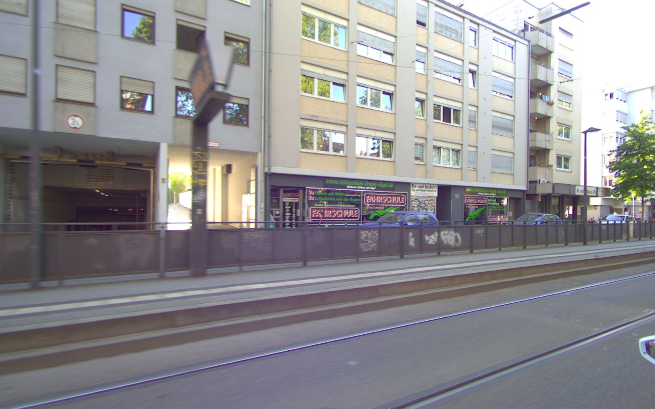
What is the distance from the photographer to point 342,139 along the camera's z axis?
1864cm

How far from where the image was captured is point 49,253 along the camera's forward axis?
5229mm

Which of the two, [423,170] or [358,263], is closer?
[358,263]

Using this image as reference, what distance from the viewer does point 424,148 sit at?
2176 cm

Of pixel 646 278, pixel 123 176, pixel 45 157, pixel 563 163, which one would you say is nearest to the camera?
pixel 646 278

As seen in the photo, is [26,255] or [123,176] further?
[123,176]

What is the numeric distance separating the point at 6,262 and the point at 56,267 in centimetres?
58

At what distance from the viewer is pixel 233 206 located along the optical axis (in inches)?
783

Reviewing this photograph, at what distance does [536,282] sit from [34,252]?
8981mm

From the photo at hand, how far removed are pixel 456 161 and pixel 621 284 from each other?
17.4m

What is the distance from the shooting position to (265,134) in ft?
52.9

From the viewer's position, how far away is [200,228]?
6.13 metres

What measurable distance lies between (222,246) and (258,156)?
33.4 feet

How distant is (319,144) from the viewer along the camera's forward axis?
69.5 feet

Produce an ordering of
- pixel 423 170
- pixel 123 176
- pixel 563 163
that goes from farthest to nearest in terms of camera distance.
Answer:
pixel 563 163
pixel 123 176
pixel 423 170

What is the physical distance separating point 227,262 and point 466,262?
5103mm

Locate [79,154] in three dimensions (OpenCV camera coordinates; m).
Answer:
(-12.13, -2.43, 16.30)

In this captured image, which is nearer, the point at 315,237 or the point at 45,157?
the point at 315,237

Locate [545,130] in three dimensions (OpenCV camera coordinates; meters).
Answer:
(18.71, -6.37, 29.17)

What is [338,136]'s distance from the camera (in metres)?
19.2

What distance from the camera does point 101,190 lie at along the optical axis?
27.3m

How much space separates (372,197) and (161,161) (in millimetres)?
11164

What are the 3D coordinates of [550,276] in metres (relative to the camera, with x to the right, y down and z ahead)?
(4.97, 1.51, 7.57)
